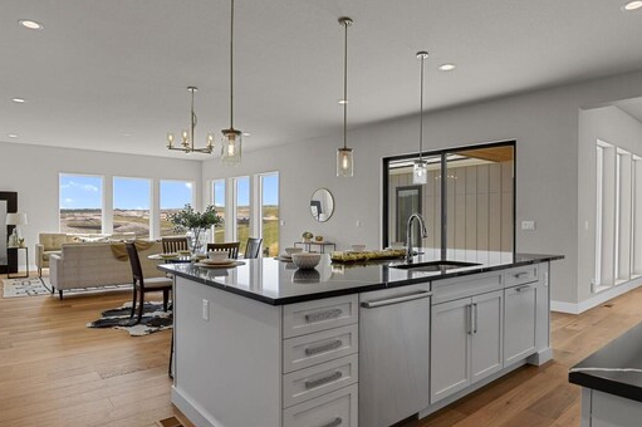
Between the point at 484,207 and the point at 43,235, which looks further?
the point at 43,235

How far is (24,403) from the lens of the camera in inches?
108

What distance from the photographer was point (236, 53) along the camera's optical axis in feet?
13.7

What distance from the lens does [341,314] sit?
1962mm

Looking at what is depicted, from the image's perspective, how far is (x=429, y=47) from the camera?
3958mm

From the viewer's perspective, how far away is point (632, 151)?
6878 mm

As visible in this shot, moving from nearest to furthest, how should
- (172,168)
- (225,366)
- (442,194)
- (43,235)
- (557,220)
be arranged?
(225,366) < (557,220) < (442,194) < (43,235) < (172,168)

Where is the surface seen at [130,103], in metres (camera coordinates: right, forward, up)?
(-2.62, 6.00, 1.50)

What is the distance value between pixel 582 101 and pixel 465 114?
1.47 meters

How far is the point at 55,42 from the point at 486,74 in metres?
4.22

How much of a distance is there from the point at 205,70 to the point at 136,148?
605 cm

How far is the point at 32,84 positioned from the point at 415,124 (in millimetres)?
5115

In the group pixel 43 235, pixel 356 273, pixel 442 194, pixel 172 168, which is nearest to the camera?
pixel 356 273

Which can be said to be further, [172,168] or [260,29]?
[172,168]

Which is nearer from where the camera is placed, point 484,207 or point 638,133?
point 484,207

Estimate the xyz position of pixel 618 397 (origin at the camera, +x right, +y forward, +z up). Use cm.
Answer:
(59, 84, -36)

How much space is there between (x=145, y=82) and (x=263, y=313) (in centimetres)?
416

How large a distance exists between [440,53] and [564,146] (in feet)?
6.98

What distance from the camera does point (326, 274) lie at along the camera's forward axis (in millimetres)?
2438

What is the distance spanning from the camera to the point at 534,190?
5.35m

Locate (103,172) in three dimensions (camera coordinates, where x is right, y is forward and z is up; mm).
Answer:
(-5226, 10503, 975)

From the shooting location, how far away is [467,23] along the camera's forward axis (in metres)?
3.47

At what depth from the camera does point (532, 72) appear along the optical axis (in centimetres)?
461
